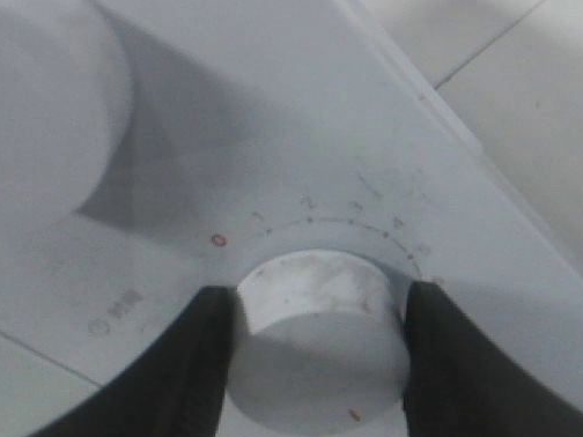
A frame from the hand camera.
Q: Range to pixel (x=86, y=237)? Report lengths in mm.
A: ~112 mm
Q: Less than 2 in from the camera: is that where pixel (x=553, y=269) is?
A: no
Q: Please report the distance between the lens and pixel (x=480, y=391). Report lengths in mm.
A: ~82 mm
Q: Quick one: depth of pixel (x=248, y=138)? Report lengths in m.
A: ~0.104 m
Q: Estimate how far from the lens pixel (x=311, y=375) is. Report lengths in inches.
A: ~4.3 in
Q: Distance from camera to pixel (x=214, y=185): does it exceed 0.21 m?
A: no
